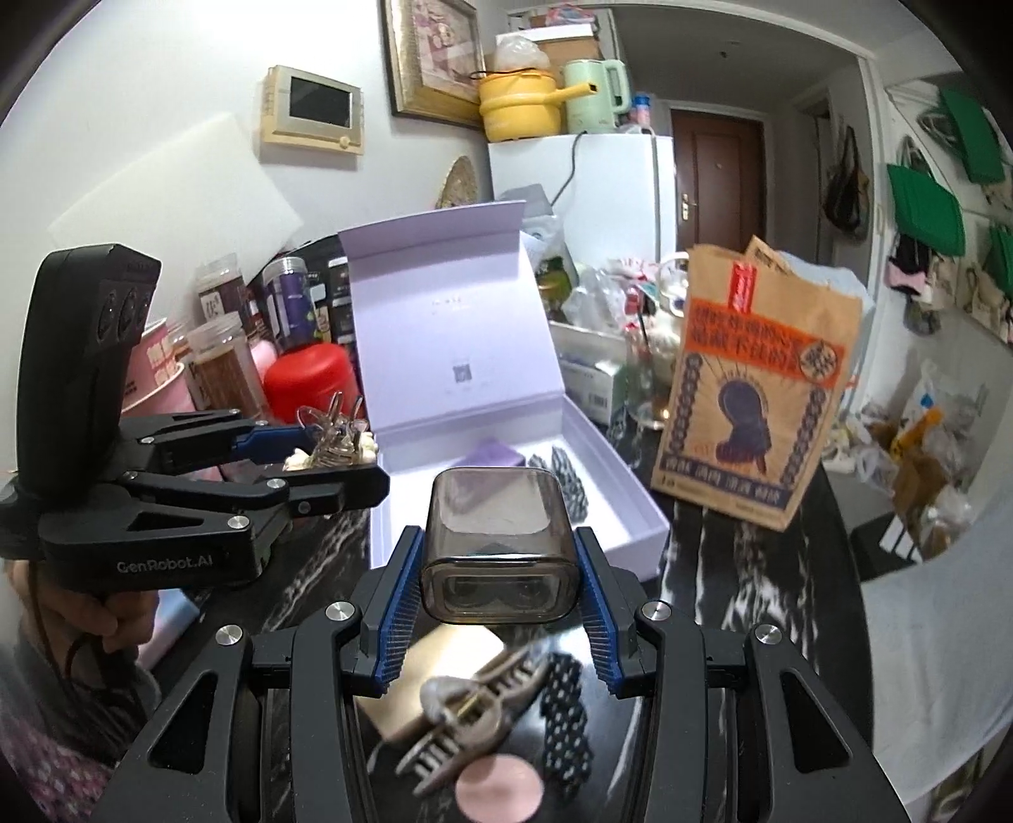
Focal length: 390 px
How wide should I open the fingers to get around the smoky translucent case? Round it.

4 centimeters

